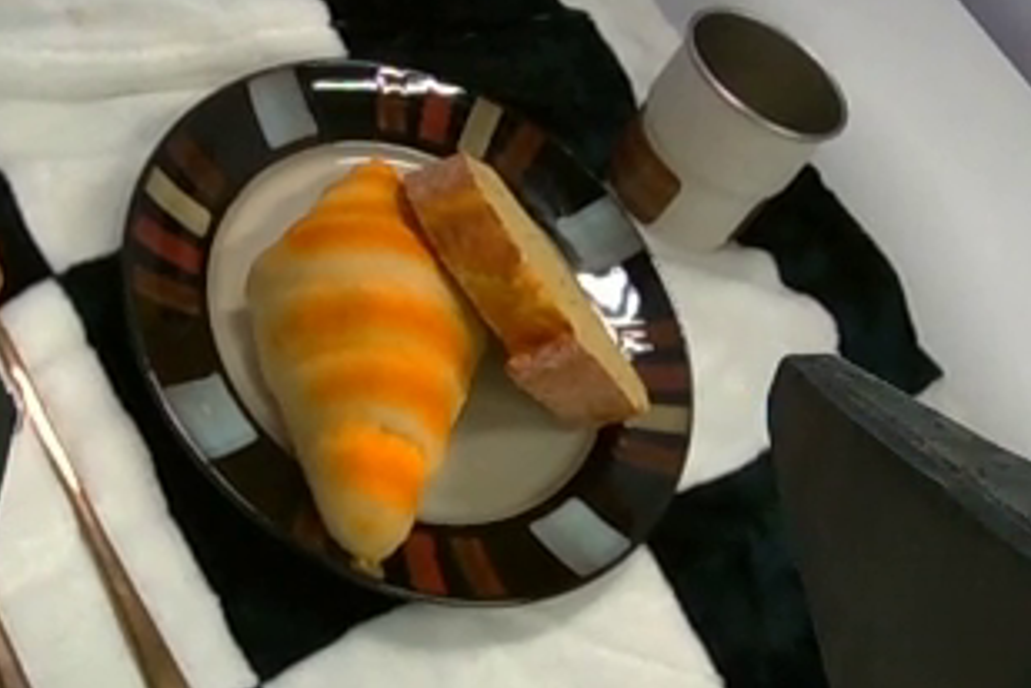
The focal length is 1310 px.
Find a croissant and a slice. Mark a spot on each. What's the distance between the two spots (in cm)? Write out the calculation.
Croissant: at (368, 345), depth ≈ 41.1 cm
Slice: at (568, 362), depth ≈ 41.9 cm
Offset in the image plane ≈ 6.4 cm
Depth offset = 41.9 − 41.1 = 0.8 cm
Total distance = √(offset in the image plane² + depth offset²) = √(6.4² + 0.8²) = 6.4 cm
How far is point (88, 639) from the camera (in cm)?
36.9
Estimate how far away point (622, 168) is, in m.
0.565
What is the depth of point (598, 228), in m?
0.531
